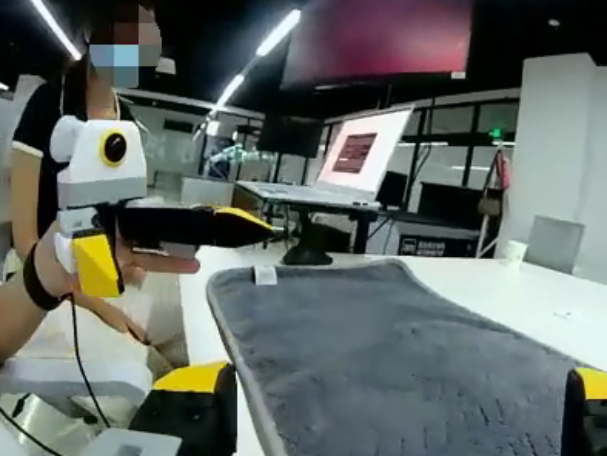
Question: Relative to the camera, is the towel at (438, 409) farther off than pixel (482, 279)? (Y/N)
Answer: N

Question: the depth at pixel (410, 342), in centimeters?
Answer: I'd estimate 30.4 cm.

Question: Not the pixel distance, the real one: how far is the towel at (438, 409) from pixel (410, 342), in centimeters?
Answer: ~11.3 cm

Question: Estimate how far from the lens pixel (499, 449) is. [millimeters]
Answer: It's about 142 mm away.

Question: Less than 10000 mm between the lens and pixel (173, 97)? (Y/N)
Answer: Y

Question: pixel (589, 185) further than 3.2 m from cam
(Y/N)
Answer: N

